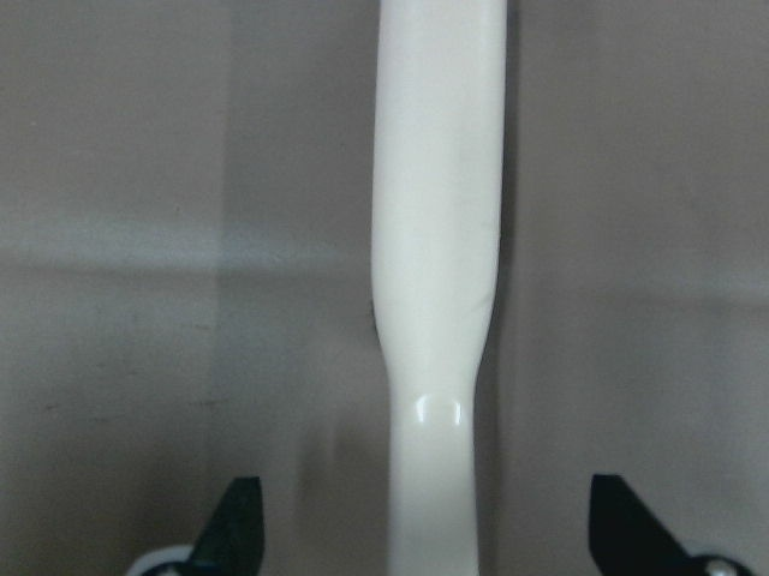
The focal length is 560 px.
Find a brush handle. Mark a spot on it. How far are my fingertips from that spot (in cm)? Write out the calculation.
Where the fingertips would meet: pixel (430, 489), depth ≈ 16.0 cm
Brush handle: pixel (441, 47), depth ≈ 16.3 cm
Forward = object depth − fingertip depth = 16.3 − 16.0 = 0.3 cm
Right of the fingertips ≈ 0.3 cm
Down from the fingertips ≈ -12.9 cm
Total distance = √(forward² + right² + down²) = √(0.3² + 0.3² + (-12.9)²) = 12.9 cm
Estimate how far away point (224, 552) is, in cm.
11.1
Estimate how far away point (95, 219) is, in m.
0.209
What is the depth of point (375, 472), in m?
0.208
